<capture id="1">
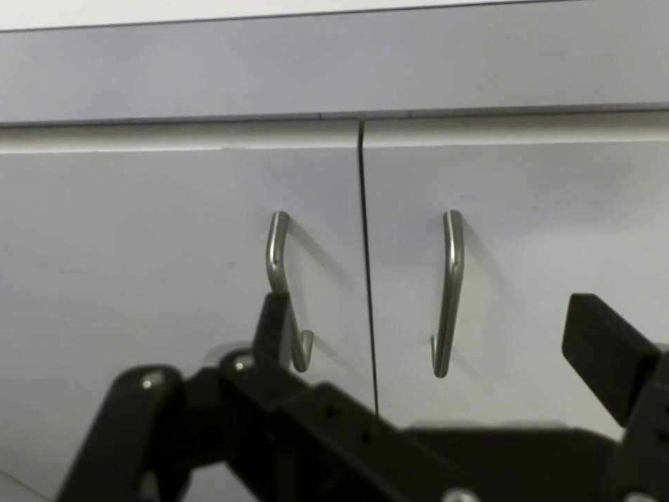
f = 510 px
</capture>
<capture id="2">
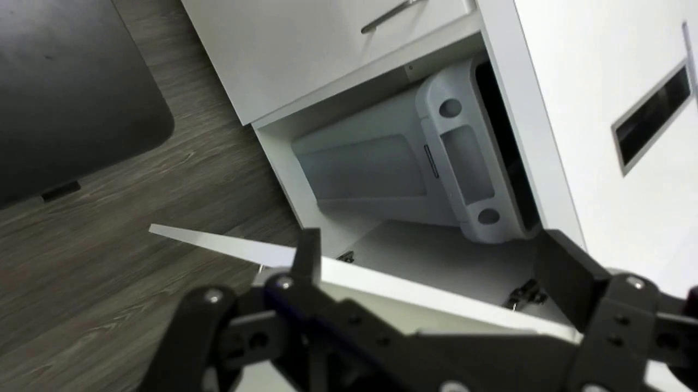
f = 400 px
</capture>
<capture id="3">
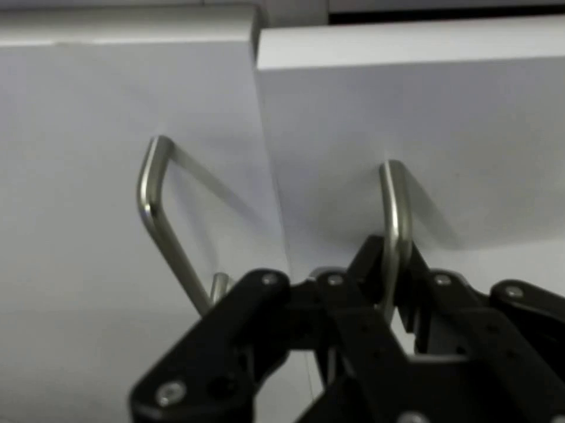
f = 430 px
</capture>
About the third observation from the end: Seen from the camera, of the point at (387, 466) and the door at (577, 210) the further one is the door at (577, 210).
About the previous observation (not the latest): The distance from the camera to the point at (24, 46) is 289 millimetres.
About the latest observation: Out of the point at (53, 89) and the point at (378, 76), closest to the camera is the point at (378, 76).
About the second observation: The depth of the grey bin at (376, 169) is 819 millimetres.
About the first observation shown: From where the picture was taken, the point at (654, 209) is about 219 millimetres away.
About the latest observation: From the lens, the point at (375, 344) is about 91 millimetres away.
